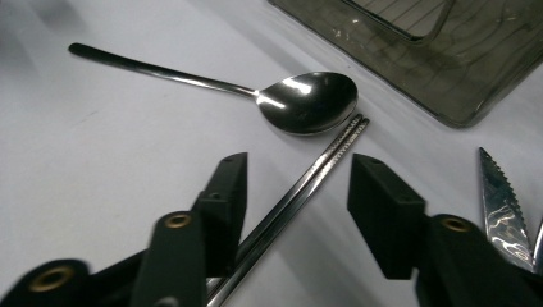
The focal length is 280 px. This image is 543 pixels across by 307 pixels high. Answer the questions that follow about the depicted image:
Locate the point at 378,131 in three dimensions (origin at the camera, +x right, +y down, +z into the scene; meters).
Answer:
(0.052, -0.011, 0.134)

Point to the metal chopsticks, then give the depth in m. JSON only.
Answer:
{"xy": [301, 186], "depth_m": 0.125}

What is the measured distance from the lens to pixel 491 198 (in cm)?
11.4

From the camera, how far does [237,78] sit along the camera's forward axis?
158 mm

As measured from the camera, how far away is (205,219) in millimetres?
67

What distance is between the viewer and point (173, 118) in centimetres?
15.0

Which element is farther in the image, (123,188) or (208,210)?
(123,188)

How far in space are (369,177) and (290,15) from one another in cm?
13.5

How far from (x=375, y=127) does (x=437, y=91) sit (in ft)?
0.098

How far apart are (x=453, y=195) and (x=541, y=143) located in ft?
0.160

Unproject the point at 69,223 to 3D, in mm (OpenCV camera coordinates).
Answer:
(-94, 33, 129)

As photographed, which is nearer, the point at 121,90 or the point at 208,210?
the point at 208,210

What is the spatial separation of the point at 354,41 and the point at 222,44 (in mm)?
79

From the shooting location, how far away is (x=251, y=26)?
0.176 meters

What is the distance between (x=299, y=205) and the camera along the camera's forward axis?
12.1cm

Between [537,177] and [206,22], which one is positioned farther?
[206,22]

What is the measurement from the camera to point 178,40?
0.177 meters

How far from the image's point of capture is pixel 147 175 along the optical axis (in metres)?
0.136

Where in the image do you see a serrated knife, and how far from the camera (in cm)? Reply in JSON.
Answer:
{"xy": [502, 211], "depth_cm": 11.1}

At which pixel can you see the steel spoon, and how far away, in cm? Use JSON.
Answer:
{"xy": [307, 101], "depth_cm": 12.7}
